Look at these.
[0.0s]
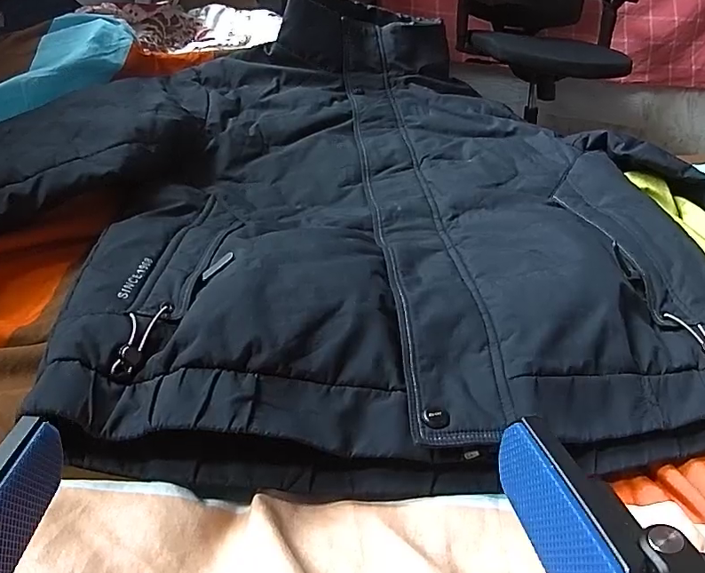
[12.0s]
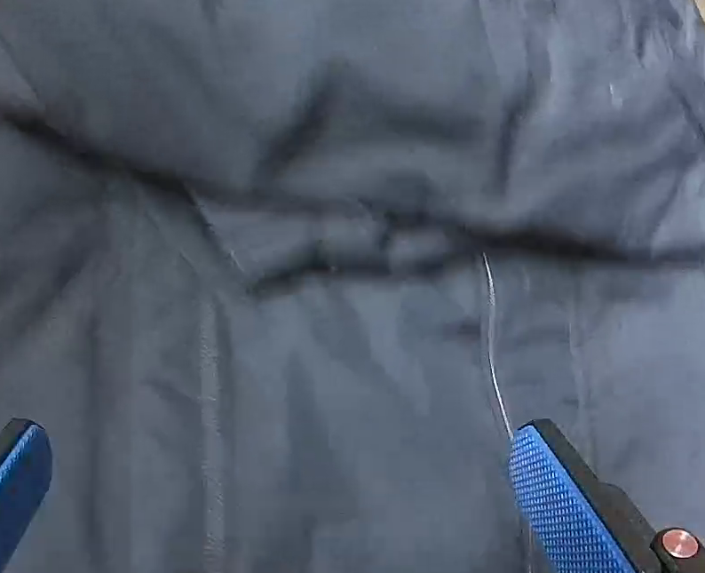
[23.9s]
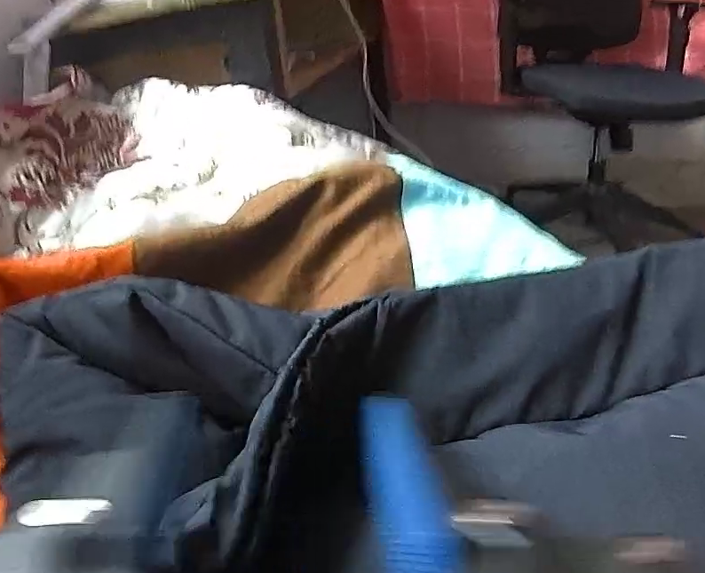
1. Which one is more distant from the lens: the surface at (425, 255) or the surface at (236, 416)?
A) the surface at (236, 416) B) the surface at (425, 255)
B
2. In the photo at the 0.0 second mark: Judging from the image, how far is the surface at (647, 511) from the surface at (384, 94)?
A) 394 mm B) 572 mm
B
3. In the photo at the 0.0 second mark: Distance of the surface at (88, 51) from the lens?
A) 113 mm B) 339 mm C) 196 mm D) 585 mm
D
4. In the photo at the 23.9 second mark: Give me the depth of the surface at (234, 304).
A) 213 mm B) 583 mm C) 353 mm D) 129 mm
A
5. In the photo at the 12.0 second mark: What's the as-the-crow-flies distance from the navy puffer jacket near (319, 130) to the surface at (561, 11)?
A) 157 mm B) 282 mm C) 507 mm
A
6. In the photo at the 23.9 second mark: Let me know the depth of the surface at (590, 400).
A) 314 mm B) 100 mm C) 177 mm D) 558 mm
C
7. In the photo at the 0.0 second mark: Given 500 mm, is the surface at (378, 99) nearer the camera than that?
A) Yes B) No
B
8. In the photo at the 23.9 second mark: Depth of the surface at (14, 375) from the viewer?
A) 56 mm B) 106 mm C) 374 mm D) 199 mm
D
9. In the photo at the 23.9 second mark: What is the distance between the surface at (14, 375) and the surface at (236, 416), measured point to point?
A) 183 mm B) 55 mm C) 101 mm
C
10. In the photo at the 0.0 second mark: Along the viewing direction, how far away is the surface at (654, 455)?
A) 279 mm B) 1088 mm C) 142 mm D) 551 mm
A
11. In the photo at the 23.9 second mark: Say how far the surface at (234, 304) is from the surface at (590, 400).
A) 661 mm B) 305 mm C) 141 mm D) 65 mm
C
